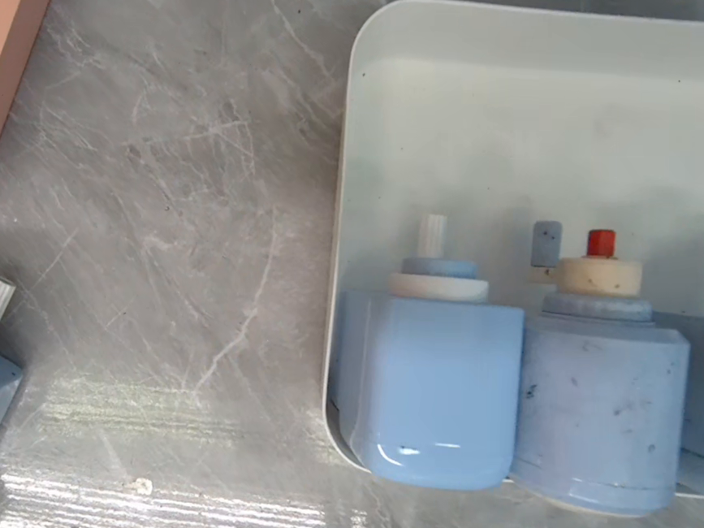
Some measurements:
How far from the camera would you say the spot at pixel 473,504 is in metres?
Looks like 0.294 m.
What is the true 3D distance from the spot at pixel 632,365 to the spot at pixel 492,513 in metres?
My estimate is 0.126 m.
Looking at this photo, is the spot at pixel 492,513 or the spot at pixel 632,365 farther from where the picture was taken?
The spot at pixel 492,513 sits farther back.
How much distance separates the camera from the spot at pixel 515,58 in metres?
That's 0.293 m.
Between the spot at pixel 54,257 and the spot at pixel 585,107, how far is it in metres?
Around 0.269 m.
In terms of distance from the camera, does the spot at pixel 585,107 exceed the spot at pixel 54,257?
Yep.
